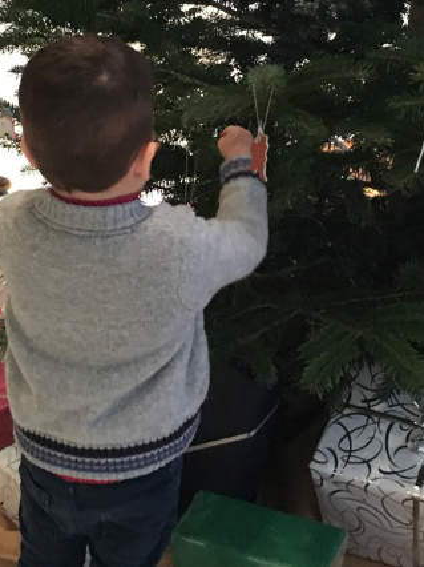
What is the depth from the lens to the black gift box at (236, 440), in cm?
125.6
